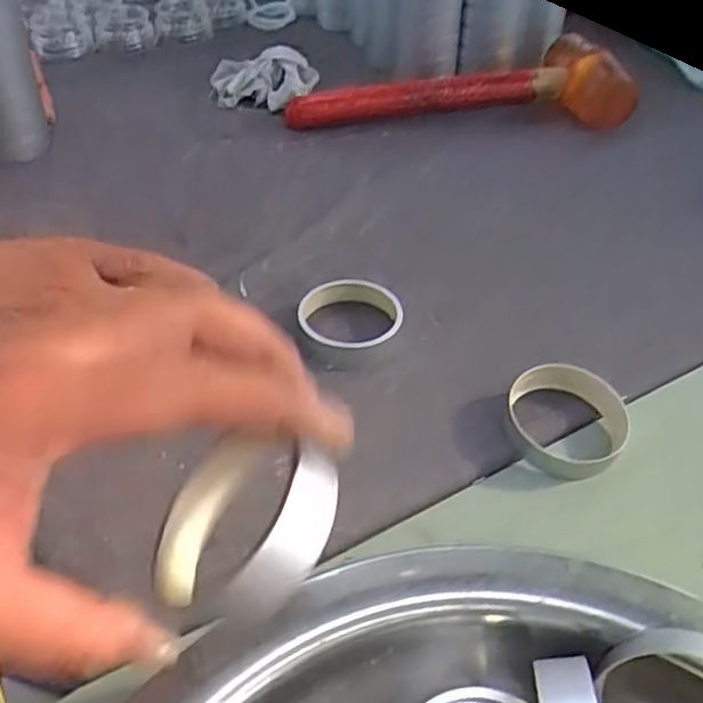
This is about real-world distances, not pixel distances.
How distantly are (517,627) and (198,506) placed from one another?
129 mm

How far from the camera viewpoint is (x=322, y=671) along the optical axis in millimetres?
267

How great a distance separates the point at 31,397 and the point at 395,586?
0.508 feet

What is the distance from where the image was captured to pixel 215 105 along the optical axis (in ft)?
2.18

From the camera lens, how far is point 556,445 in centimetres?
40.2

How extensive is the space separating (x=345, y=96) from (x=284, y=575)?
48.7 centimetres

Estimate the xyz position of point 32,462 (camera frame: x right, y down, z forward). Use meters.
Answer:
(-0.081, 0.028, 0.185)

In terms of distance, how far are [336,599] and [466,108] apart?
46.6cm

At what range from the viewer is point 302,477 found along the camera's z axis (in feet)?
0.73

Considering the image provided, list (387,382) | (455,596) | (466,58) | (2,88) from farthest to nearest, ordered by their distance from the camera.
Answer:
(466,58), (2,88), (387,382), (455,596)

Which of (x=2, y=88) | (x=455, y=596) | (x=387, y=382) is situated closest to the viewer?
(x=455, y=596)

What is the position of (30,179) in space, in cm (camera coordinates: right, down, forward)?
(-26.8, -14.3, 61.0)

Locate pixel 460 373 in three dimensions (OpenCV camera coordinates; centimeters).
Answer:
(6.5, 1.3, 43.5)

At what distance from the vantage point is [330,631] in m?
0.27

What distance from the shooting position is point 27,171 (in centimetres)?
60.1

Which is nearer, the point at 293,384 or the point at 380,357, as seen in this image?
the point at 293,384

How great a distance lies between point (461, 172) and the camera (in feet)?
1.84

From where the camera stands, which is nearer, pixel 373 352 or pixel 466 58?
pixel 373 352

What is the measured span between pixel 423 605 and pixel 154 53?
633mm

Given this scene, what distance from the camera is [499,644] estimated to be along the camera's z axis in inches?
10.94

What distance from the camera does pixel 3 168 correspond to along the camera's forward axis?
1.974 ft

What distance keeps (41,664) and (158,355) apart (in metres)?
0.09

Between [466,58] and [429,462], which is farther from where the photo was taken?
[466,58]
